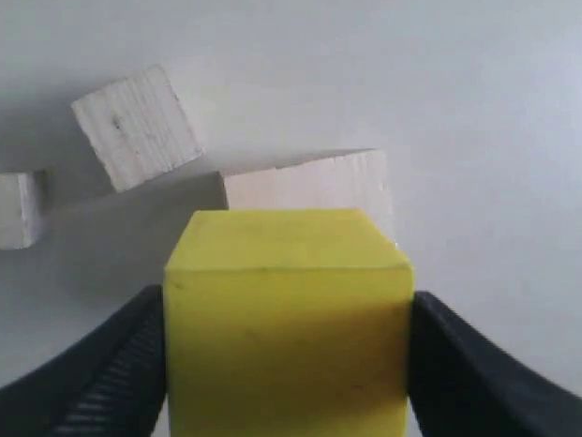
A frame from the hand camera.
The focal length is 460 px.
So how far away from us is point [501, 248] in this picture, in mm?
328mm.
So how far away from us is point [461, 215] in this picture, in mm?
320mm.
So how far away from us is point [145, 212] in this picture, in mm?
281mm.
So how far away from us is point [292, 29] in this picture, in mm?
283mm.
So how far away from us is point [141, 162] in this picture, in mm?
230mm.
